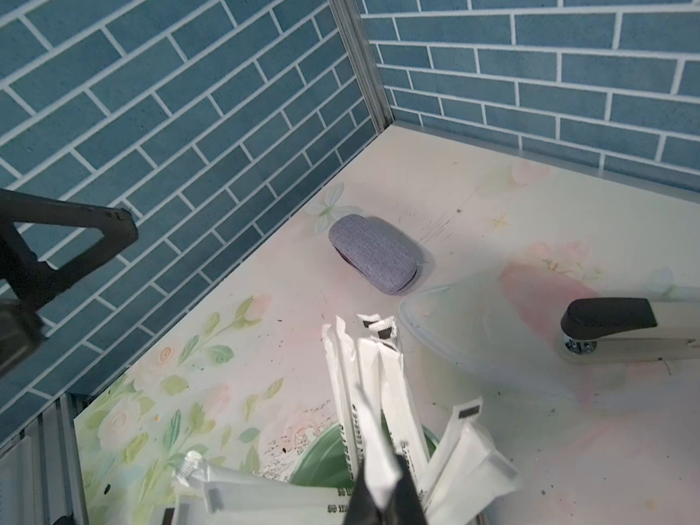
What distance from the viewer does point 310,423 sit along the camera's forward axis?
40.5 centimetres

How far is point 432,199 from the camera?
0.543 m

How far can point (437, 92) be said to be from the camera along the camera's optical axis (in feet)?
2.031

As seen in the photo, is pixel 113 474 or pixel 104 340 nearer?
pixel 113 474

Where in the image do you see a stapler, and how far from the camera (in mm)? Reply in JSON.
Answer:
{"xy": [663, 333], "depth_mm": 281}

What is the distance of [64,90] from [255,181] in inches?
10.61

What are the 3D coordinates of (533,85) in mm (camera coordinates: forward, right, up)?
(478, 252, 224)

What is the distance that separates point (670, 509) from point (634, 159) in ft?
1.213

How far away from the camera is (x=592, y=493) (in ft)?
0.890

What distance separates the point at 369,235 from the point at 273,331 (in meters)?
0.182

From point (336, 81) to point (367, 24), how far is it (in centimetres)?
10.4

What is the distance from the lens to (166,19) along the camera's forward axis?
1.661 feet

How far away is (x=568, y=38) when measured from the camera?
1.341 ft

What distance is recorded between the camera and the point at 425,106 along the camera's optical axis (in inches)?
26.33

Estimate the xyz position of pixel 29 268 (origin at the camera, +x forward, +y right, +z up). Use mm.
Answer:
(177, -146, -3)

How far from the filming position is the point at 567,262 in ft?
1.300

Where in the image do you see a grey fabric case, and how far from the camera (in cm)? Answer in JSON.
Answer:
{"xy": [373, 252], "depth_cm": 47.3}

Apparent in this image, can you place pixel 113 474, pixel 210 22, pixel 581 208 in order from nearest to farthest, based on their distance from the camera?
pixel 581 208 < pixel 113 474 < pixel 210 22

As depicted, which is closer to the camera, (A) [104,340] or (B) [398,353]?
(B) [398,353]
